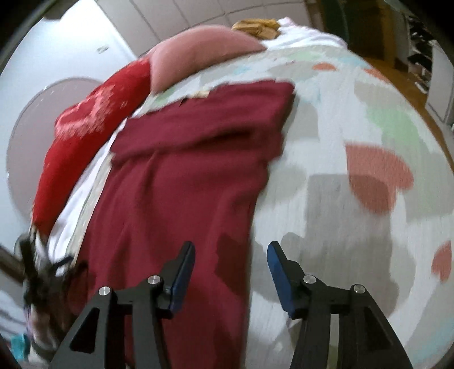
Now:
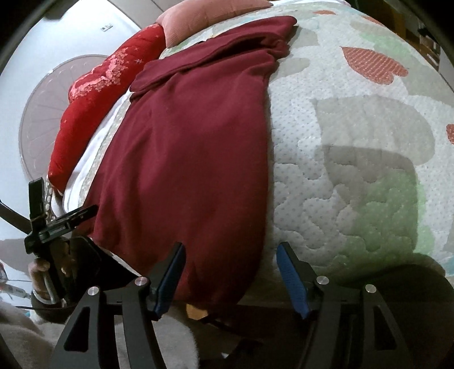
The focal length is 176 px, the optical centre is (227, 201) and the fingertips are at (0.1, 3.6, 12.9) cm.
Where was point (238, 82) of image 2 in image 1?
[220, 207]
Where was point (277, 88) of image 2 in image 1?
[263, 228]
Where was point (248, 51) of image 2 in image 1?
[235, 145]
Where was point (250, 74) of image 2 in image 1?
[234, 198]
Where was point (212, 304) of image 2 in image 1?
out of view
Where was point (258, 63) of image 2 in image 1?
[245, 178]
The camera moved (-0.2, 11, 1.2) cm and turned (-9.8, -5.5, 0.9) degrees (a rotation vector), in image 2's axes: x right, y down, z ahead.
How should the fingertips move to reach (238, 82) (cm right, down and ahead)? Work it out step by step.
Match in image 1: (220, 207)
Lens distortion: too large to triangulate
Depth by eye ≈ 15.9 cm
Right of the camera ≈ 1.1 cm
Down from the camera ≈ -13.0 cm
From the fingertips = (right, down, depth) - fingertips = (1.1, -13.0, 15.9) - (0.1, 3.6, 12.9) = (1.0, -16.6, 3.0) cm
If I closed now, would that point be between the fingertips? no
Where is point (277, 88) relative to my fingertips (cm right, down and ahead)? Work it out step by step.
Match in image 1: (263, 228)
Lens distortion: too large to triangulate
Depth by eye ≈ 14.6 cm
Right of the camera ≈ 5.1 cm
Down from the camera ≈ -11.4 cm
From the fingertips = (right, down, depth) - fingertips = (5.1, -11.4, 14.6) - (0.1, 3.6, 12.9) = (5.0, -15.0, 1.7) cm
If I closed now, would that point be between the fingertips? no
